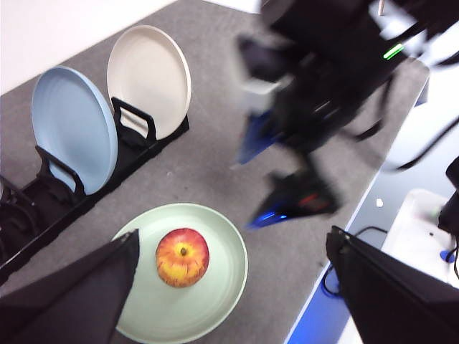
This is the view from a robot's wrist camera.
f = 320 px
Q1. Judging by the image, how wide do you think the apple is? No need to be exact. Reply in plain English.
A1. In reality, the apple is 3 in wide.

Q2. How far are the plate located at (148, 77) and the rack located at (37, 211) from each other? No need to be exact. Reply in plain English.
A2. The distance separating the plate located at (148, 77) and the rack located at (37, 211) is roughly 12 in.

Q3. Which one is deeper in the image, the apple or the rack? Reply in plain English.
A3. Of the pair the rack and the apple, the one farther out is the rack.

Q4. From where this photo was taken, how far away is the plate located at (148, 77)? No need to be exact. Reply in plain English.
A4. In this image, the depth of the plate located at (148, 77) is roughly 24 in.

